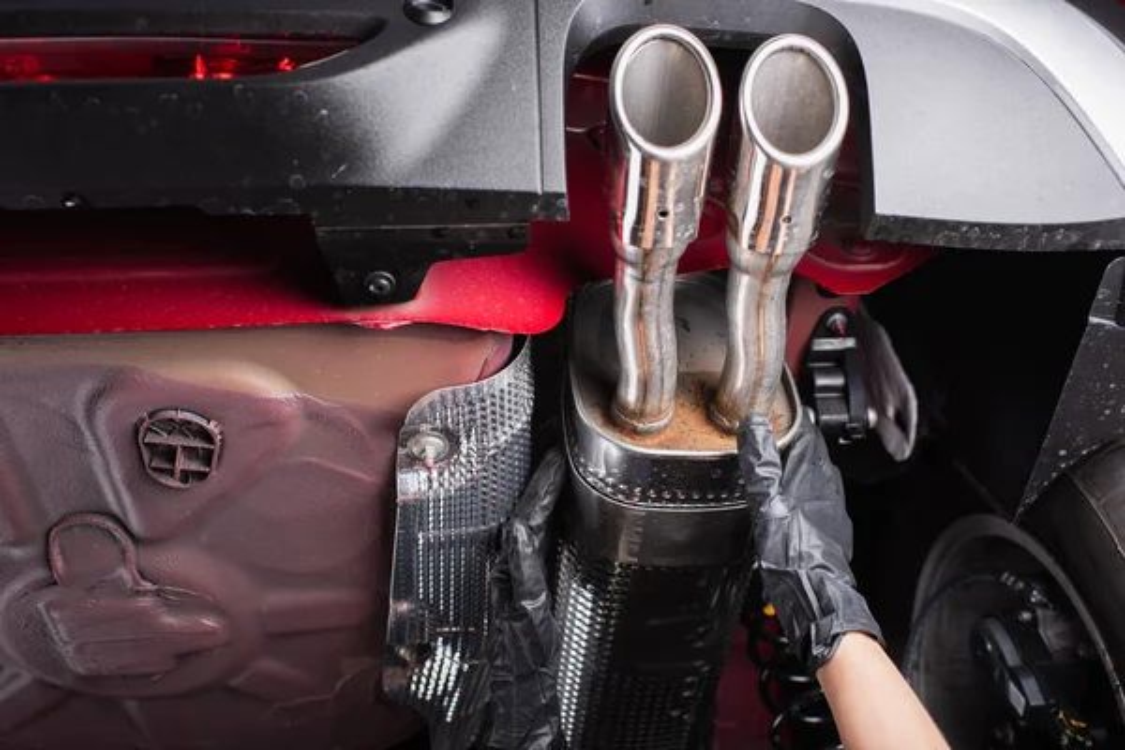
Distance from camera: which is greater, the perforated metal heat shield located at (452, 544) or the exhaust pipe located at (655, 205)?
It's the perforated metal heat shield.

How far off is the black glove located at (803, 540) from whoever took this picture?
Maybe 45.0 in.

How far would I have to move to get from the exhaust pipe located at (655, 205) to the perforated metal heat shield located at (452, 544) in a straight line?
13.9 in

